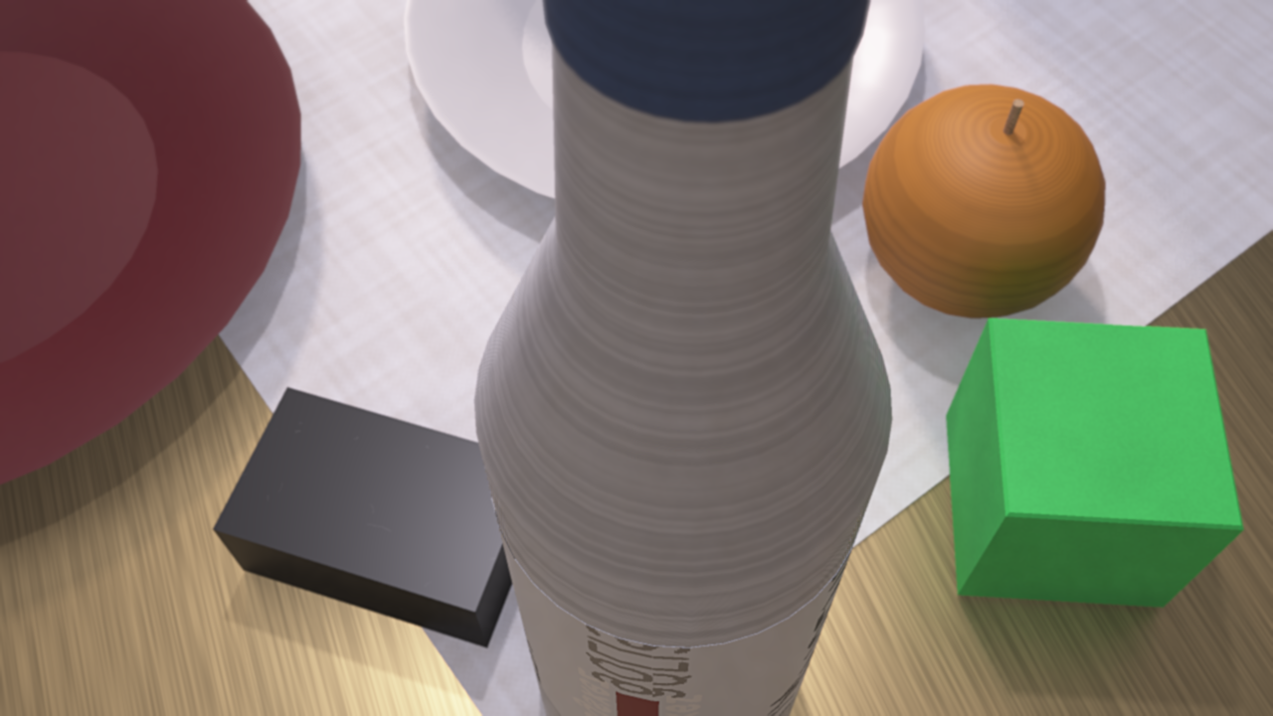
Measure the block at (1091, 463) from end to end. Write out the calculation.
Actual span ≈ 6.8 cm
Opposite edges: (949, 456), (1233, 470)
Span in pixels = √((1233 − 949)² + (470 − 456)²) = 284 px
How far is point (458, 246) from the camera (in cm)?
36.6
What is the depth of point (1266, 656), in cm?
30.5
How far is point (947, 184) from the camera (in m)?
0.312
